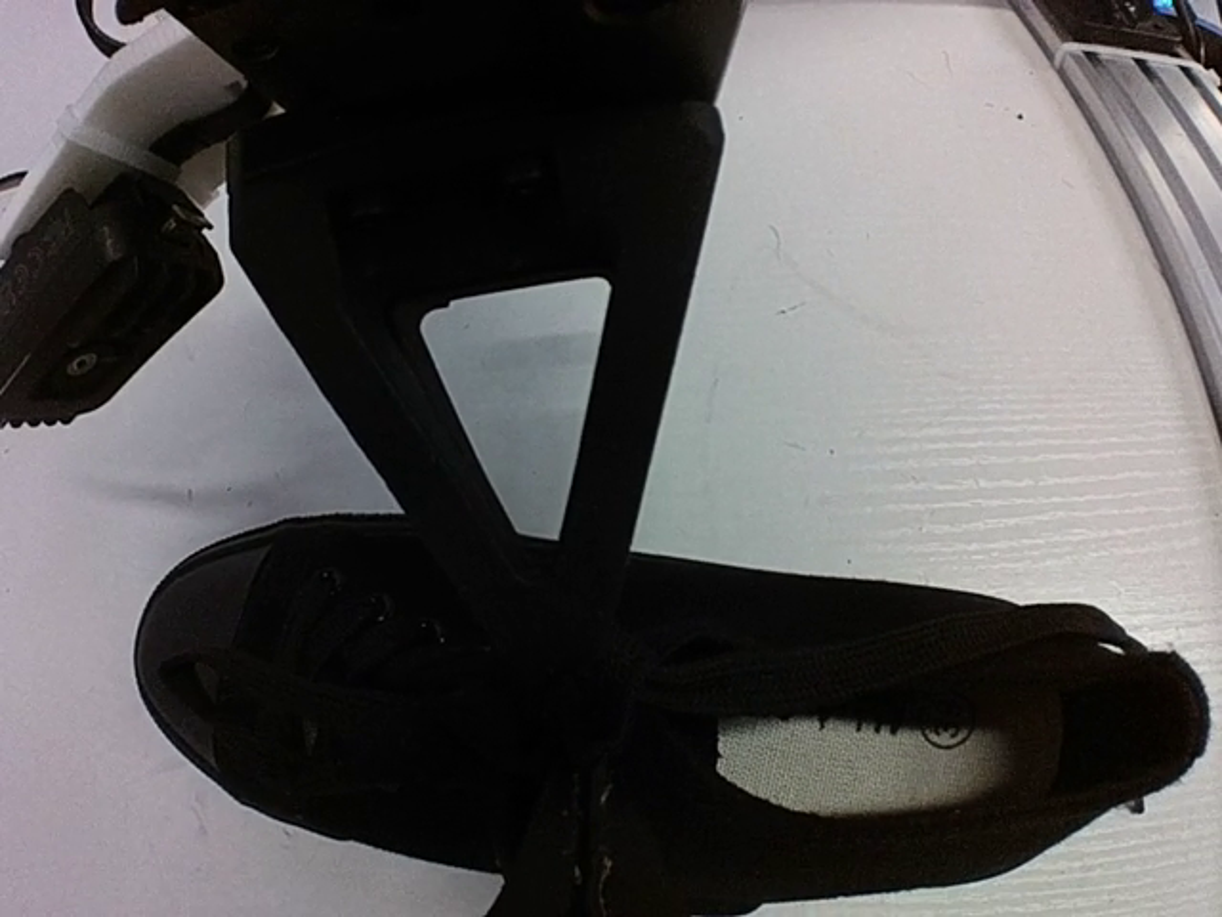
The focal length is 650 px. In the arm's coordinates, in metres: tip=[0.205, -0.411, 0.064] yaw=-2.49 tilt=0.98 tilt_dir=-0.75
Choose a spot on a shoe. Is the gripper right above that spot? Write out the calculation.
Shoe: pixel (739, 746)
Spot straight below the gripper: (659, 778)
Gap right in the picture ≈ 0.021 m
Gap up in the picture ≈ 0.006 m
Picture right, in the arm's axes = (cos(yaw), sin(yaw)) = (cos(-2.49), sin(-2.49)) = (-0.795, -0.606)
Picture up, in the arm's axes = (-sin(yaw), cos(yaw)) = (0.606, -0.795)
Move = gap right * picture right + gap up * picture up = 0.021 * (-0.795, -0.606) + 0.006 * (0.606, -0.795) = (-0.013, -0.017) m
Goal = tip + move = (0.205, -0.411) + (-0.013, -0.017) = (0.192, -0.428) m
Distance to move = sqrt((-0.013)^2 + (-0.017)^2) = 0.021 m
Lined up (within 0.02 m)? 0.021 >= 0.02, so no
